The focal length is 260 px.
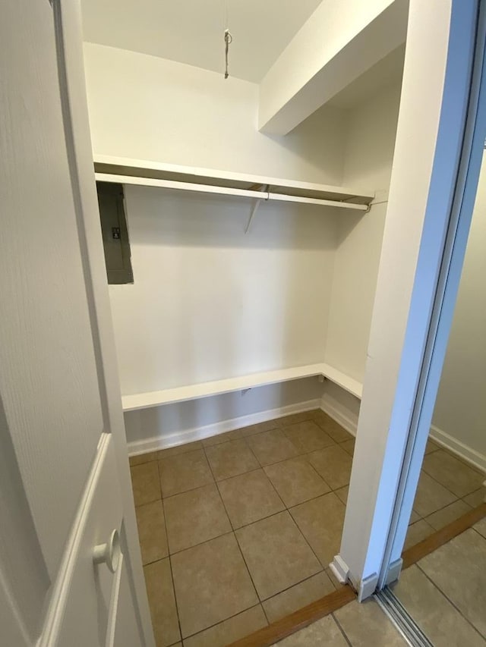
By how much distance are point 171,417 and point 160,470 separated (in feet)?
1.20

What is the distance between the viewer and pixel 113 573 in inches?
22.0

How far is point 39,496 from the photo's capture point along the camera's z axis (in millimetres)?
283

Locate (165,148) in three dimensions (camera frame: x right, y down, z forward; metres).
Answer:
(-0.46, -1.06, 1.58)

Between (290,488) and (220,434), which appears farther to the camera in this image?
(220,434)

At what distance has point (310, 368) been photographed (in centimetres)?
230

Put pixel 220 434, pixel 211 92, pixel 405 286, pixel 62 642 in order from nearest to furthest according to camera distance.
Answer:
pixel 62 642
pixel 405 286
pixel 211 92
pixel 220 434

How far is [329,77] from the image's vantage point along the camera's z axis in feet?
3.86

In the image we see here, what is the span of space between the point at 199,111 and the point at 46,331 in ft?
6.07

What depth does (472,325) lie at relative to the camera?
150 centimetres

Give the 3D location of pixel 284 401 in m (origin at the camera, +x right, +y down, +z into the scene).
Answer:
(0.39, 0.73, 2.45)

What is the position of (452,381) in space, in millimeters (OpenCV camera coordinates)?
(1237, 340, 1547)

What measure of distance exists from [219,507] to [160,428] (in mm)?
734

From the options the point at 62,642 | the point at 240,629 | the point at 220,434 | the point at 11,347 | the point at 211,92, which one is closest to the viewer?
the point at 11,347

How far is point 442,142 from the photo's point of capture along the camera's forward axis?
736mm

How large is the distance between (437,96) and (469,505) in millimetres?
2048

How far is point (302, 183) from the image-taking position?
5.23ft

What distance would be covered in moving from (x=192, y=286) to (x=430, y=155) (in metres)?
1.44

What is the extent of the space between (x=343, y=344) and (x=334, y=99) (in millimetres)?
1808

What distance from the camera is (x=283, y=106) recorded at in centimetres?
144

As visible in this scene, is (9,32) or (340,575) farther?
(340,575)

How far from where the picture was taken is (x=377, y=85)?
5.54 feet

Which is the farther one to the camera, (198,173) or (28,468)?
(198,173)
